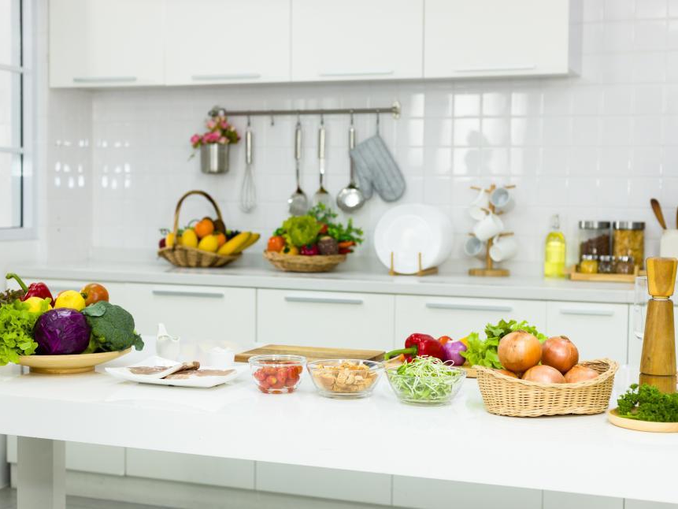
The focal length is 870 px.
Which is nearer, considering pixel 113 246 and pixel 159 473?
pixel 159 473

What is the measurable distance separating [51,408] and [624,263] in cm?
269

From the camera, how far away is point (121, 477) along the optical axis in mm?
3753

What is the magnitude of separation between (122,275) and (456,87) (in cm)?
176

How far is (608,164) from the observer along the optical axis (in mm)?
3899

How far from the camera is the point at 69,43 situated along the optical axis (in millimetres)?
4231

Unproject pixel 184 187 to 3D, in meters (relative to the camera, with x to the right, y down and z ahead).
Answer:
(-0.80, -0.35, 4.51)

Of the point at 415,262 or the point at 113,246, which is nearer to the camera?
the point at 415,262

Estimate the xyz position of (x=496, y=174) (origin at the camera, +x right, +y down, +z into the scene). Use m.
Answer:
(0.73, -0.37, 4.04)

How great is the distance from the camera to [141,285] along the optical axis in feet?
12.5

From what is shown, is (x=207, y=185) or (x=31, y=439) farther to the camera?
(x=207, y=185)

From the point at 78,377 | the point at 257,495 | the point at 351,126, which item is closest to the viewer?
the point at 78,377

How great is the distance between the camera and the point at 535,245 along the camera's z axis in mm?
4009

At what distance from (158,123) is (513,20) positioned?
193 centimetres

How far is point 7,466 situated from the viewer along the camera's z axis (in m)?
3.95

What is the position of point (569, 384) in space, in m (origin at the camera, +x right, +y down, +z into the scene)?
(0.41, 0.23, 1.56)

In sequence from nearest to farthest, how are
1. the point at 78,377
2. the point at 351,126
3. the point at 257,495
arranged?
the point at 78,377, the point at 257,495, the point at 351,126

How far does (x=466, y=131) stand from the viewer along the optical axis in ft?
13.4

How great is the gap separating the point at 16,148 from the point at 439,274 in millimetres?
2084

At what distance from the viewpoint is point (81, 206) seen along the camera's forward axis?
15.0 feet

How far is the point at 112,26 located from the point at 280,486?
2307 millimetres

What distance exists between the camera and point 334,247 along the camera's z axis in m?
3.91

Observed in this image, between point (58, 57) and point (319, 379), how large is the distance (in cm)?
310
